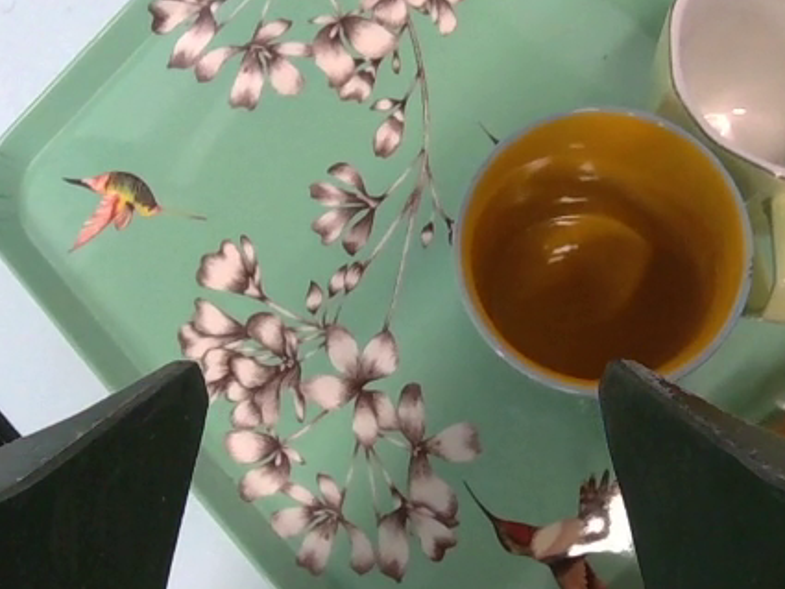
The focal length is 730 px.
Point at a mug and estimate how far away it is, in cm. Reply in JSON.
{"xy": [606, 242], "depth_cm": 31.2}
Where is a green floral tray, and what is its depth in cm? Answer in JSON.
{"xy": [281, 119], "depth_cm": 35.8}
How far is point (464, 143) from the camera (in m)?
0.338
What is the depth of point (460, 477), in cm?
31.7
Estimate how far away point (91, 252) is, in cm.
36.8
